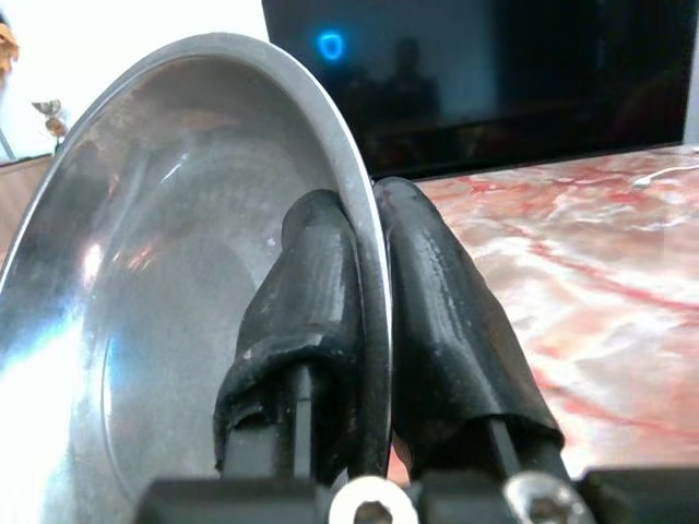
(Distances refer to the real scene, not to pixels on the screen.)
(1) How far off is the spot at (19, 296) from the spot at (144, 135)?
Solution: 8.3 centimetres
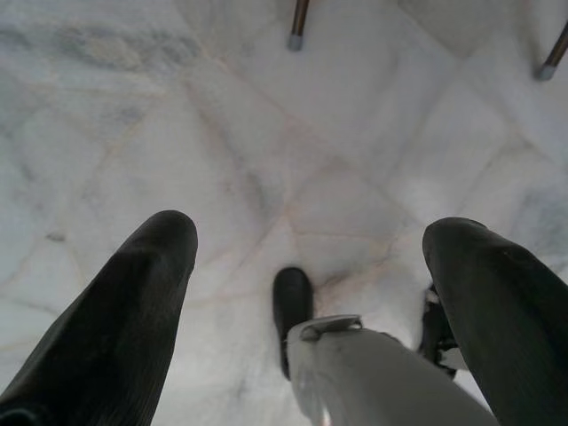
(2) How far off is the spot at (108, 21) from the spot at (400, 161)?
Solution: 58.3 centimetres
